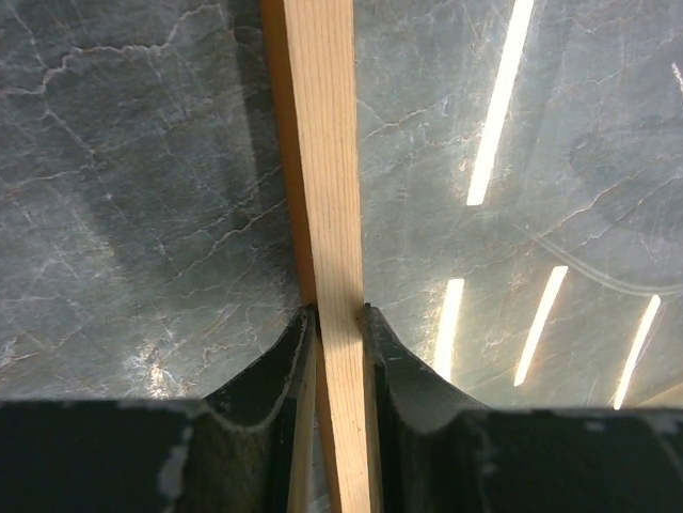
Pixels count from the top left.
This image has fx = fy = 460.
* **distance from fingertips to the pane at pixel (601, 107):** 12.2 centimeters
